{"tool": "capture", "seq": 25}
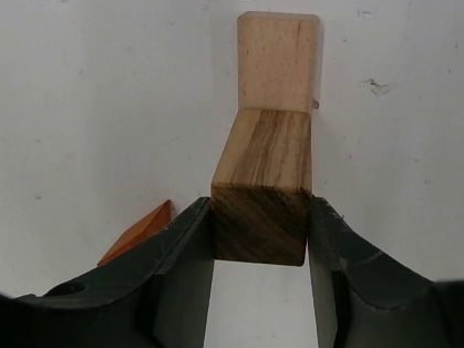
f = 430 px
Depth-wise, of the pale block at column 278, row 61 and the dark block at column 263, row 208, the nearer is the dark block.
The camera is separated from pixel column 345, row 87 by 7 inches.
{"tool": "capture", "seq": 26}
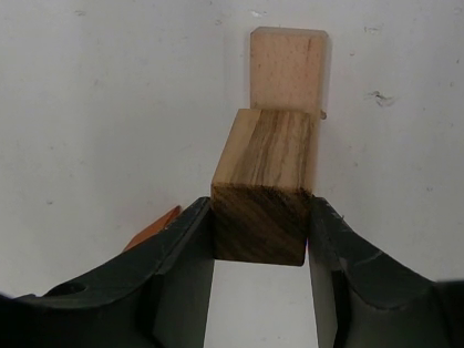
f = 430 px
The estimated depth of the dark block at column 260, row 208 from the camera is 5 inches.
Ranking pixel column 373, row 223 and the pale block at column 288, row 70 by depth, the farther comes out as pixel column 373, row 223.
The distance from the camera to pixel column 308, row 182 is 5 inches.
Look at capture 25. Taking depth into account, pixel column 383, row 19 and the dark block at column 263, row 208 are 4 inches apart.
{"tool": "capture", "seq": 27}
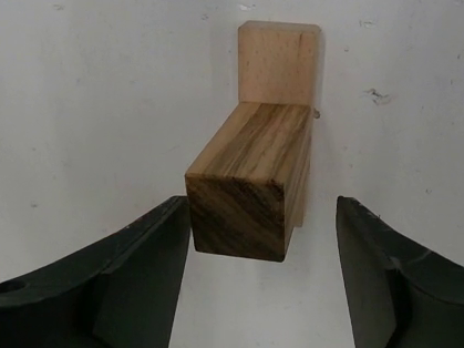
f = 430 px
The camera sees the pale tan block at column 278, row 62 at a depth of 6 inches.
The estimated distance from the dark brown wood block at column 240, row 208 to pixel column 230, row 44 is 3 inches.
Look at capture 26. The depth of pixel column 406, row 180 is 8 inches.
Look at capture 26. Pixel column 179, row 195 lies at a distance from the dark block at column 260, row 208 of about 4 inches.
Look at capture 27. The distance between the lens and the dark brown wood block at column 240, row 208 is 5 inches.
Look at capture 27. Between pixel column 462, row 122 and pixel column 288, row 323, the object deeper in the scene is pixel column 288, row 323.
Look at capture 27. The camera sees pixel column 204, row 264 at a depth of 10 inches.
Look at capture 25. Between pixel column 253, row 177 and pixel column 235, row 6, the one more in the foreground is pixel column 253, row 177.
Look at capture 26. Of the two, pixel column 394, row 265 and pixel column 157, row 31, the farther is pixel column 157, row 31.
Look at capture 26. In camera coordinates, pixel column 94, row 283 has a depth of 3 inches.
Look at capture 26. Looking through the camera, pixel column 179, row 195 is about 9 inches away.
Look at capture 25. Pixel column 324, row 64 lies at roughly 7 inches from the camera.
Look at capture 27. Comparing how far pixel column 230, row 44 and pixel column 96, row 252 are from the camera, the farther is pixel column 230, row 44.
